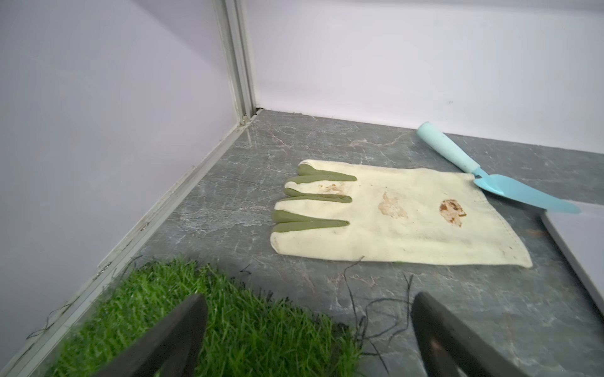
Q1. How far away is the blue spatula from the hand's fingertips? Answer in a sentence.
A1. Distance is 32.0cm.

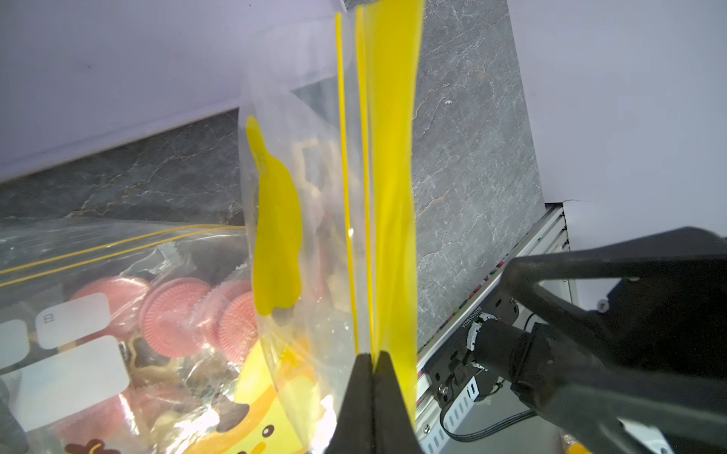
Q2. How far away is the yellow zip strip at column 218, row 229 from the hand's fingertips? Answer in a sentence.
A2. Distance is 15.4cm.

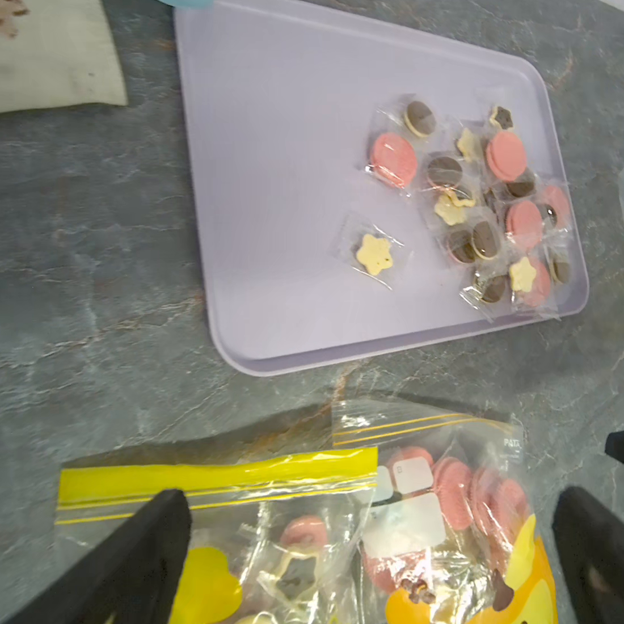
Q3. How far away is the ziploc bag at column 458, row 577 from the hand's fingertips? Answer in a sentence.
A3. Distance is 20.8cm.

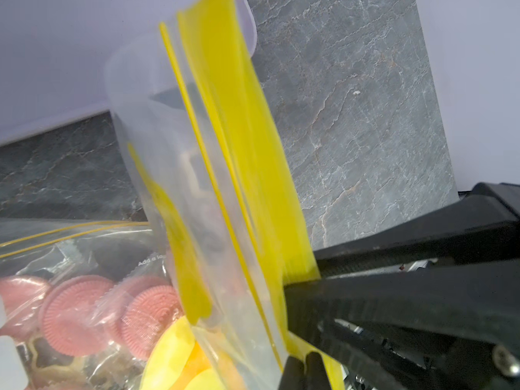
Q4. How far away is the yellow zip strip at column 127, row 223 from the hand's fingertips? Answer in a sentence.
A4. Distance is 16.8cm.

